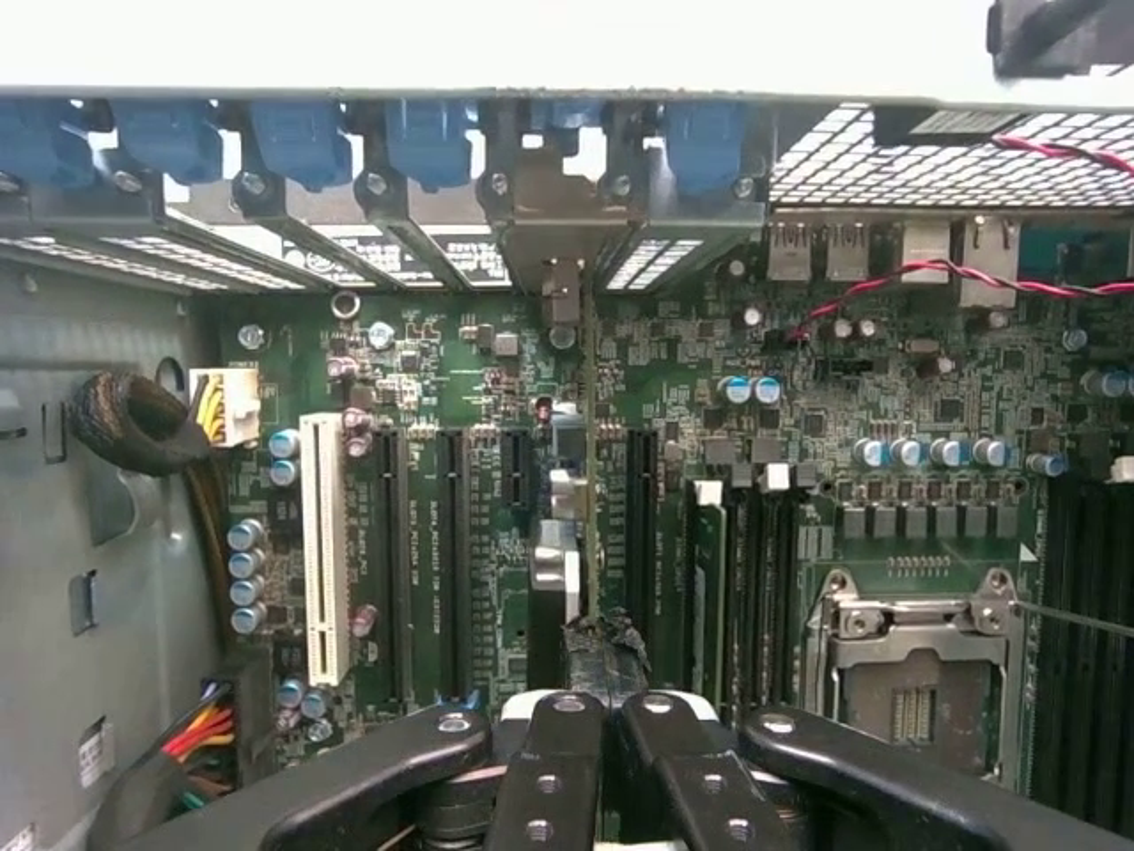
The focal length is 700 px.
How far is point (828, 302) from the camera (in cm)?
22.6
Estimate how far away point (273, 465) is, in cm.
22.1
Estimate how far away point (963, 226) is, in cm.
19.7
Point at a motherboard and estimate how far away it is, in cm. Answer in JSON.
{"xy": [805, 497], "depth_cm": 22.3}
